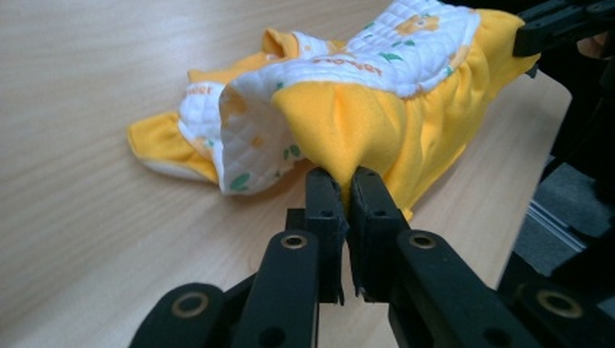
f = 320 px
In this photo, of pixel x=321, y=145 and pixel x=479, y=70, the one closer to the camera is pixel x=321, y=145.
Of pixel x=58, y=268 and pixel x=67, y=23, the more remote from the camera is pixel x=67, y=23.
Seen from the camera, of pixel x=86, y=109 and pixel x=154, y=28 the further one is pixel x=154, y=28.
The estimated depth of pixel x=135, y=54 from the camera is 10 inches.
From pixel x=58, y=268 to pixel x=321, y=145 it is 6 inches.
The direct distance between pixel x=67, y=23 and pixel x=86, y=109 works out to 4 inches.
